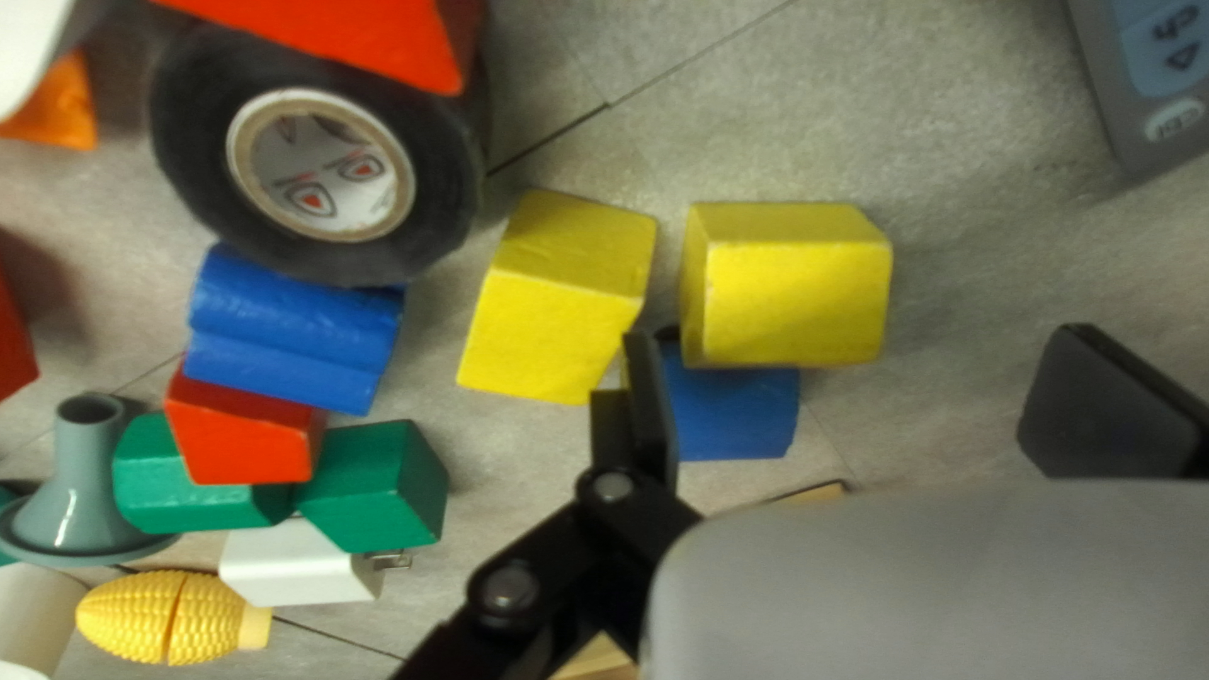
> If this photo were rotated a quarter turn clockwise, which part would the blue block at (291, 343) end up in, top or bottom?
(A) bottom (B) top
(B) top
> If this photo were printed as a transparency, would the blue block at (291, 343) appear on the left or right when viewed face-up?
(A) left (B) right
(A) left
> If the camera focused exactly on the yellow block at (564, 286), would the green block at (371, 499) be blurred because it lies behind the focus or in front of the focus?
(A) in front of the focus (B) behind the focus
(B) behind the focus
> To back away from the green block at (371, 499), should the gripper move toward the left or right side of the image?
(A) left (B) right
(B) right
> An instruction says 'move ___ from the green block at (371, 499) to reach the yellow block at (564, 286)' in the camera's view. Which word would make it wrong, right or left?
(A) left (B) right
(A) left
